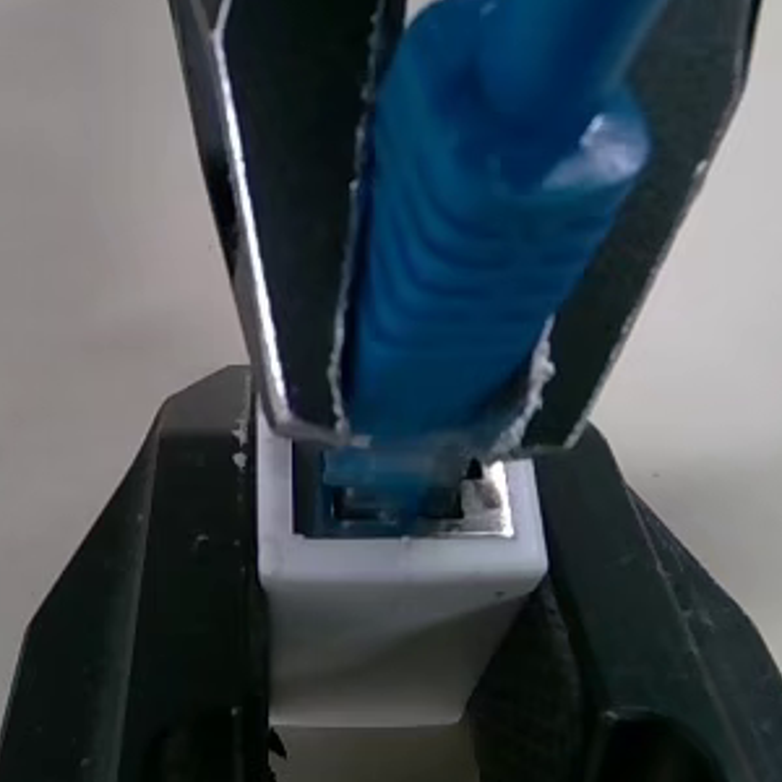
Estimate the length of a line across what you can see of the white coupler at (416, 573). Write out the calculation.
Actual size ≈ 1.9 cm
Edges: (259, 573), (546, 573)
Size in the image = 546 - 259 = 287 px
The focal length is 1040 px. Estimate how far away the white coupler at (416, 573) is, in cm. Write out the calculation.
Depth = focal length * actual size / size in the image = 1040 * 1.9 / 287 = 6.9 cm
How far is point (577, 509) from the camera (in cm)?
7.1
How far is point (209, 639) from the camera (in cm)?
6.1
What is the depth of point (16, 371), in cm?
11.4
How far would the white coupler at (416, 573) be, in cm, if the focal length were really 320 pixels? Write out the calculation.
Depth = focal length * actual size / size in the image = 320 * 1.9 / 287 = 2.1 cm
